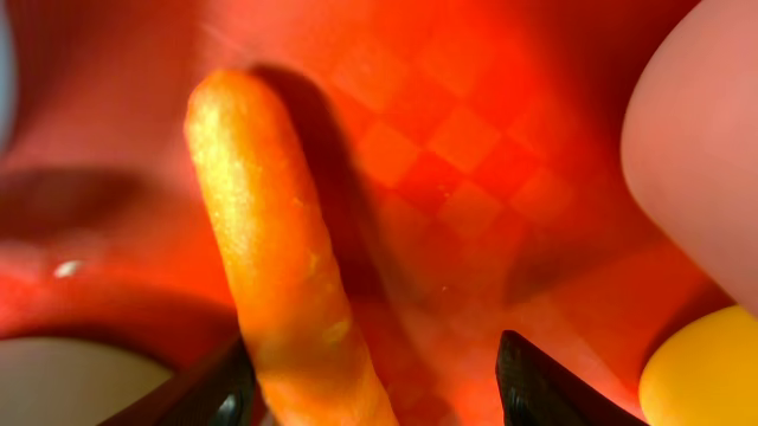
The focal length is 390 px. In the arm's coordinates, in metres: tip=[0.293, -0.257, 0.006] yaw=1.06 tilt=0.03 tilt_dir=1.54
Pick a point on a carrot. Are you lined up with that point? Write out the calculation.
Carrot: at (322, 388)
Where the gripper would land: (375, 350)
Gap right in the image ~ -0.011 m
Gap up in the image ~ 0.002 m
Image right, in the arm's axes = (cos(yaw), sin(yaw)) = (cos(1.06), sin(1.06)) = (0.489, 0.872)
Image up, in the arm's axes = (-sin(yaw), cos(yaw)) = (-0.872, 0.489)
Move = gap right * image right + gap up * image up = -0.011 * (0.489, 0.872) + 0.002 * (-0.872, 0.489) = (-0.007, -0.009) m
Target = tip + move = (0.293, -0.257) + (-0.007, -0.009) = (0.286, -0.266) m
Distance to move = sqrt((-0.007)**2 + (-0.009)**2) = 0.011 m
Lined up (within 0.02 m)? 0.011 < 0.02, so yes
